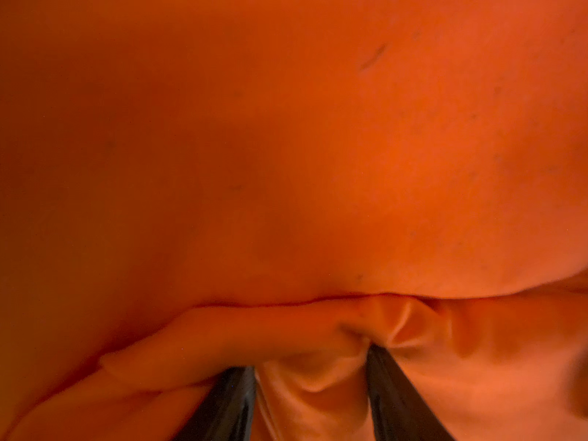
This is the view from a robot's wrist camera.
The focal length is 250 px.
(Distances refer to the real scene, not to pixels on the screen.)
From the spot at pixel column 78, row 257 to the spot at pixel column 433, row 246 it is 10.7 cm.
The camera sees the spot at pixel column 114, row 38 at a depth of 6.0 cm.
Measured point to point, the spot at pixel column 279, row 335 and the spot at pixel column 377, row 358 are 3.5 cm apart.
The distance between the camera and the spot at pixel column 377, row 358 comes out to 8.2 cm.
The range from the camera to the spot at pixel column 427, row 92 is 6.0 cm.
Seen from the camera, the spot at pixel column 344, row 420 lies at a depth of 8.8 cm.
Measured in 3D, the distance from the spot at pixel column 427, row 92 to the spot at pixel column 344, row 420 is 10.3 cm.
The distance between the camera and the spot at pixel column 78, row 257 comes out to 7.6 cm.
